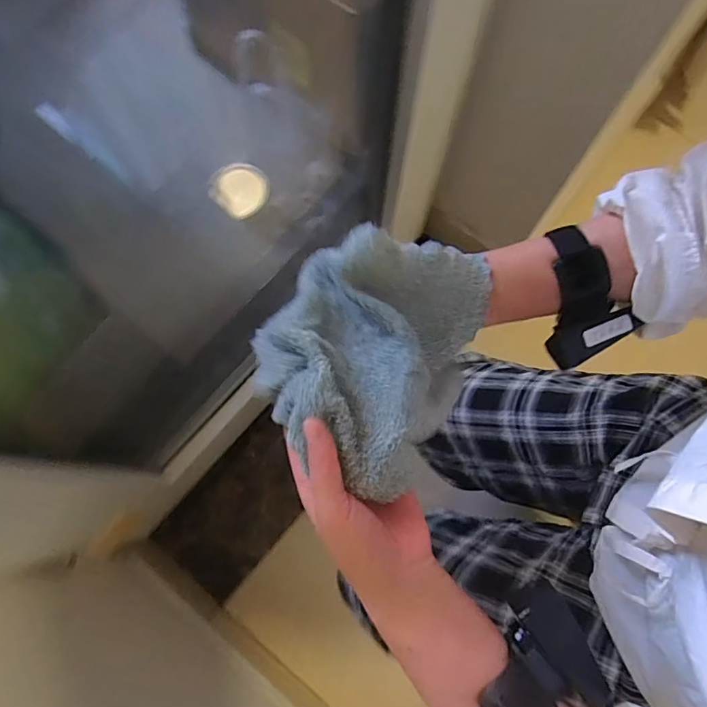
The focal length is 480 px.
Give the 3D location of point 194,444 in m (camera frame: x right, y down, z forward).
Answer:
(-0.210, 0.125, 0.639)

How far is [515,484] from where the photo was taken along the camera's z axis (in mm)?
528

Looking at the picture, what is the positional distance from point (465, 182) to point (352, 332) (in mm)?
602

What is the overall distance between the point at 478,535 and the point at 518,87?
0.624 m

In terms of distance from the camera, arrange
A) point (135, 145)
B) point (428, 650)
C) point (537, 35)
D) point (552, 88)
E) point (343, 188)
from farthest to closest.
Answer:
point (135, 145)
point (343, 188)
point (552, 88)
point (537, 35)
point (428, 650)

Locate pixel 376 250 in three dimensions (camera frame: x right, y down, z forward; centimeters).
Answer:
(1.6, -6.5, 31.9)

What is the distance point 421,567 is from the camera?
0.892ft

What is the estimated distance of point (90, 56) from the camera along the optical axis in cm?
113.4

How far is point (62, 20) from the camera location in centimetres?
106.8

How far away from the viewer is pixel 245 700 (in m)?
0.574

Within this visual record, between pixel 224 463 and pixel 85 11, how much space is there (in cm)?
97.7

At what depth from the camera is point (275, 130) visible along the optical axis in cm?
130.7

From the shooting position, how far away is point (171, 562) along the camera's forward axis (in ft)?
2.354

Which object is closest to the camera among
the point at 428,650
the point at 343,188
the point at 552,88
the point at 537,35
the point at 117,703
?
the point at 428,650

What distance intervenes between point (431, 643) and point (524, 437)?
29.4 centimetres

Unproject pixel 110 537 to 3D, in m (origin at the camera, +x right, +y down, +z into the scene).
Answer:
(-0.302, 0.234, 0.594)

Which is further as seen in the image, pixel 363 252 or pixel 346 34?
pixel 346 34

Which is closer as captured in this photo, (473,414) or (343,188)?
(473,414)

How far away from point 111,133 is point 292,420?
1312mm

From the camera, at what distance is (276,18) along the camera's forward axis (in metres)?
0.710

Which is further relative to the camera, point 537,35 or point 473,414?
point 537,35

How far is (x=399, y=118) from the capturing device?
80.3 cm

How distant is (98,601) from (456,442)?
1.538ft
